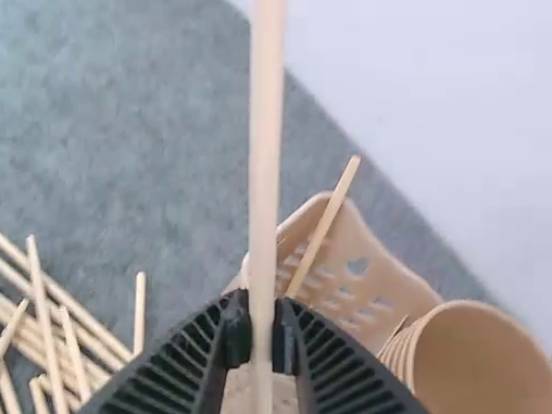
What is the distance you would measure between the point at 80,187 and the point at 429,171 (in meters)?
0.311

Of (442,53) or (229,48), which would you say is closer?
(442,53)

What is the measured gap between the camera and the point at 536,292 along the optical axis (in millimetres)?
459

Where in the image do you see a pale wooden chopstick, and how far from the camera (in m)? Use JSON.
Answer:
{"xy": [266, 126], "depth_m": 0.108}

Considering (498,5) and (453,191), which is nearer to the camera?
(498,5)

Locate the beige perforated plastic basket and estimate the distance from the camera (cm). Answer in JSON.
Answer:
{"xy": [361, 289], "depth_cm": 25.8}

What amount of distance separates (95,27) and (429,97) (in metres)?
0.297

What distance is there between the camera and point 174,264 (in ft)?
1.171

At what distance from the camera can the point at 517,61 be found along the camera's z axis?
1.254ft

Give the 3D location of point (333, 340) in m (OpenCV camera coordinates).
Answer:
(0.013, 0.030, 0.107)

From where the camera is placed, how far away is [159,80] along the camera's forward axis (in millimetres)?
434

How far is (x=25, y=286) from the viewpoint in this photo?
305 millimetres

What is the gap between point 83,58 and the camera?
16.25 inches

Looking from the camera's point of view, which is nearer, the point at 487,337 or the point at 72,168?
the point at 487,337

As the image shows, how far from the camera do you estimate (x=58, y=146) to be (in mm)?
365

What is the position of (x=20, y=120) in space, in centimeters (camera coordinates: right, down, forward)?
(-18.2, -6.2, 36.3)

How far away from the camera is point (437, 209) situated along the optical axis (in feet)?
1.593

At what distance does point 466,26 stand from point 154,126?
0.873ft

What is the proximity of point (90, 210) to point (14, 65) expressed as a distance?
0.131 metres
